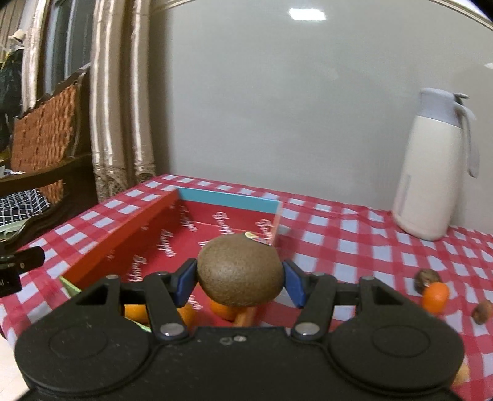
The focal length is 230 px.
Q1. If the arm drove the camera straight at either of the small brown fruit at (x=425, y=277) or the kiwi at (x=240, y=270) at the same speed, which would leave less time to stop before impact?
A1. The kiwi

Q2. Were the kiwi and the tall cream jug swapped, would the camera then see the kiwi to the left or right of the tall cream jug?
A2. Right

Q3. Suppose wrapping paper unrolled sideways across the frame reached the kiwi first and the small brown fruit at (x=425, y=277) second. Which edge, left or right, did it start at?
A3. Left

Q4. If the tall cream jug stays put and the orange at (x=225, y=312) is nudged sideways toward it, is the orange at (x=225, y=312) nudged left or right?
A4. Right

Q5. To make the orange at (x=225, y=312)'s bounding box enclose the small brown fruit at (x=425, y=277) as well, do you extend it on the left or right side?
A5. Right

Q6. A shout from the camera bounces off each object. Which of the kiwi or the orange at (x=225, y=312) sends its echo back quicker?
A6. The kiwi

